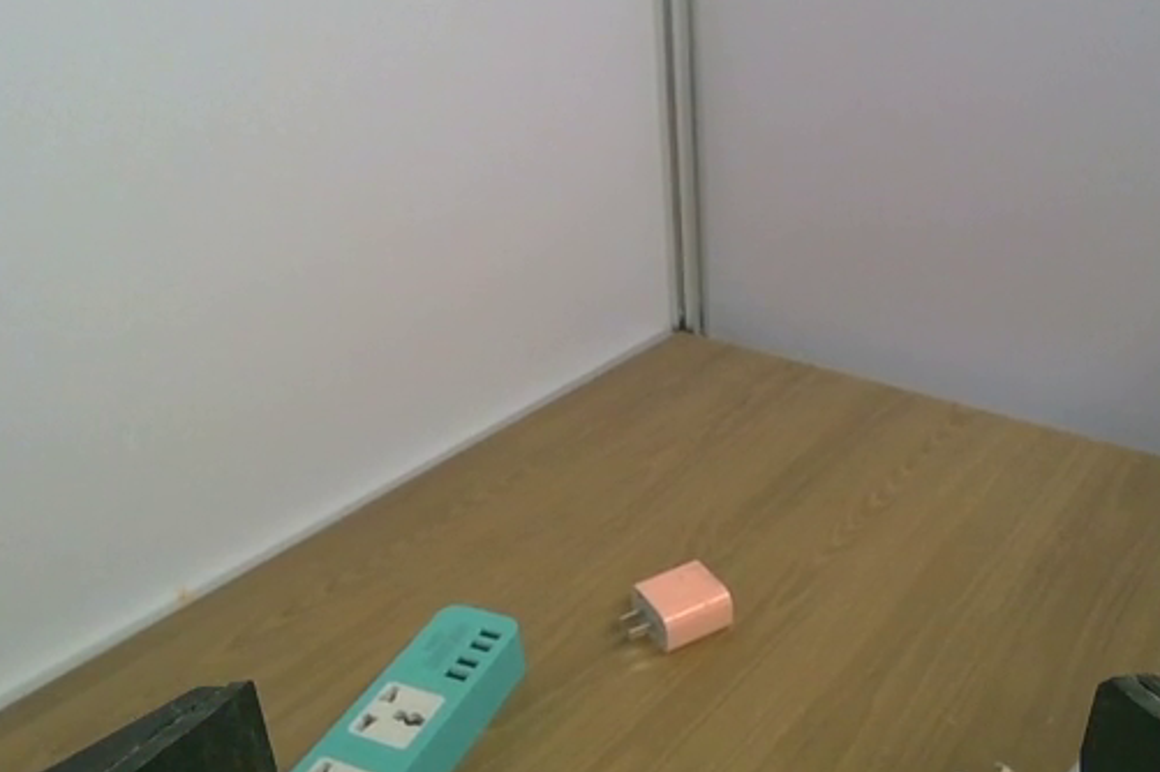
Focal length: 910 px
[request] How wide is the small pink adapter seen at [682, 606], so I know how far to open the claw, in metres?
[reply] 0.041 metres.
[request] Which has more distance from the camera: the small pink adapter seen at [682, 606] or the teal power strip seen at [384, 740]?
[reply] The small pink adapter.
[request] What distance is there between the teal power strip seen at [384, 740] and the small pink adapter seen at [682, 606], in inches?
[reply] 6.5 inches.
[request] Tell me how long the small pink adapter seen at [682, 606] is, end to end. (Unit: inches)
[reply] 2.5 inches.
